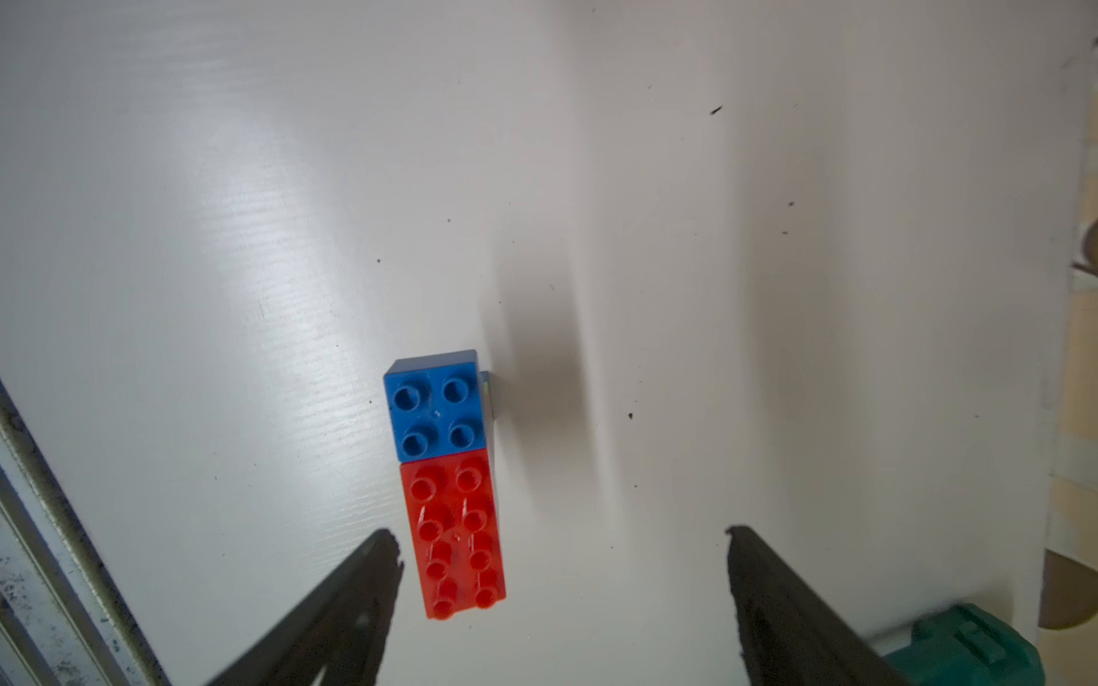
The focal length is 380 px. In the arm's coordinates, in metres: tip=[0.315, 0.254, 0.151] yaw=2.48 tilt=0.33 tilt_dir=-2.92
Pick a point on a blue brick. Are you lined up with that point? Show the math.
Blue brick: pixel (432, 391)
Going straight down, the gripper lands at: (503, 374)
Gap right in the picture ≈ -0.032 m
Gap up in the picture ≈ 0.025 m, ignoring height (the point only appears below the landing spot because of the viewpoint)
Picture right, in the arm's axes = (cos(yaw), sin(yaw)) = (cos(2.48), sin(2.48)) = (-0.789, 0.614)
Picture up, in the arm's axes = (-sin(yaw), cos(yaw)) = (-0.614, -0.789)
Move = gap right * picture right + gap up * picture up = -0.032 * (-0.789, 0.614) + 0.025 * (-0.614, -0.789) = (0.010, -0.039) m
Target = tip + move = (0.315, 0.254) + (0.010, -0.039) = (0.325, 0.215) m
Distance to move = sqrt(0.010^2 + (-0.039)^2) = 0.040 m
Lined up (within 0.02 m)? 0.040 >= 0.02, so no
